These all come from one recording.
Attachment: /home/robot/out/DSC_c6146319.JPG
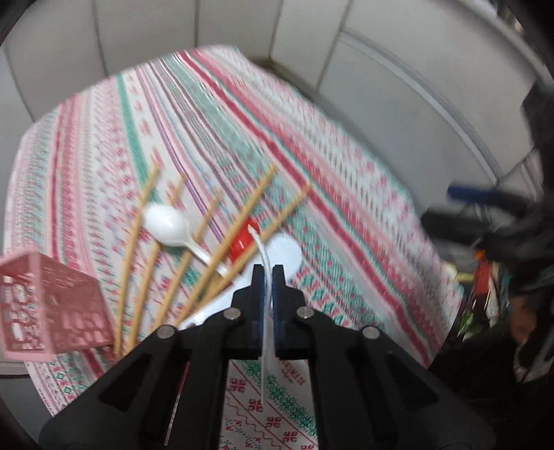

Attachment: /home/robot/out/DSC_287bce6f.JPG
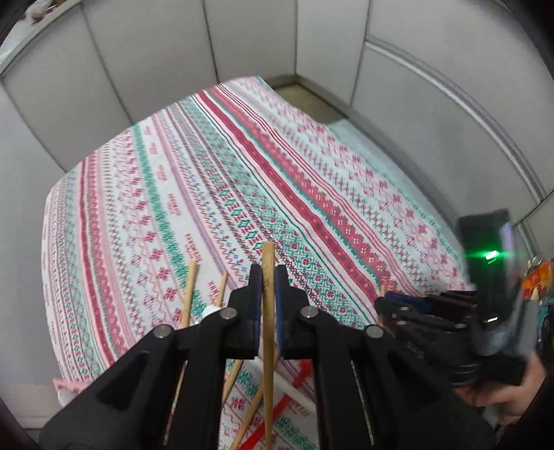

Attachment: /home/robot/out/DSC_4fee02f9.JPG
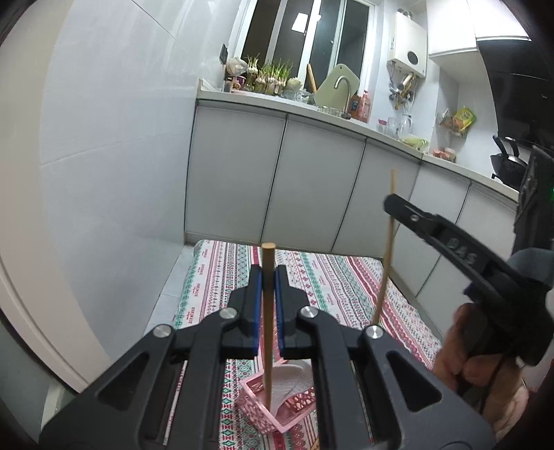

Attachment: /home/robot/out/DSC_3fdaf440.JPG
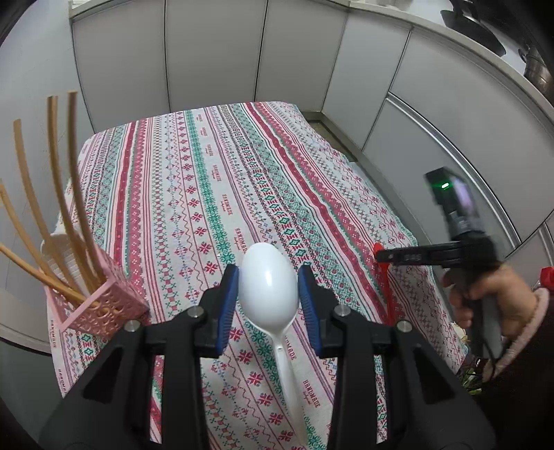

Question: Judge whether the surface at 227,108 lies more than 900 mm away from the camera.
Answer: No.

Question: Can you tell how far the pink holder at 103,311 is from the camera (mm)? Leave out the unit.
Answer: 130

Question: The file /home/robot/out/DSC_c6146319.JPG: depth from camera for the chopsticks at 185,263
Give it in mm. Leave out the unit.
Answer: 194

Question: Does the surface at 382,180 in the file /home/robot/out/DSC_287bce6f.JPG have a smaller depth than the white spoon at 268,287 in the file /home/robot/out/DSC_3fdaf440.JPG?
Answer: No.

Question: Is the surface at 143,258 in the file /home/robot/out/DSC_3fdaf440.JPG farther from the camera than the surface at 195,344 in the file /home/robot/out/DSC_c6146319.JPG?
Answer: Yes.

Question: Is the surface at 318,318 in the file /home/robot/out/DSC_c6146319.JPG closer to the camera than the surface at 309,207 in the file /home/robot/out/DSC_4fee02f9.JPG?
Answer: Yes.

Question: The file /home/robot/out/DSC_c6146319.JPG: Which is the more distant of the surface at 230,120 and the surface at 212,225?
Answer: surface at 230,120

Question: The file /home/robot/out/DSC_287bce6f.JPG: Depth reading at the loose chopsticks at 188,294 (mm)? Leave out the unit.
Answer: 214

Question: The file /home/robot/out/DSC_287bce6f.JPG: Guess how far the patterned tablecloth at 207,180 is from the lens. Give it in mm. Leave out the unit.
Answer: 289

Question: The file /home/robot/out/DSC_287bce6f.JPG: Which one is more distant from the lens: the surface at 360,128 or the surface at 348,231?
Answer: surface at 360,128

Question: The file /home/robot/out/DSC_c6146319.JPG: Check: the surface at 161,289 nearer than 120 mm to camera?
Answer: No.

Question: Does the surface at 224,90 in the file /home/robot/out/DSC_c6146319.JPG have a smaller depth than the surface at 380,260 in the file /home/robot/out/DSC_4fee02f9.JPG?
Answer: Yes.

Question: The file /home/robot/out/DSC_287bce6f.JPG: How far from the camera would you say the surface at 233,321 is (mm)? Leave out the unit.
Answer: 77

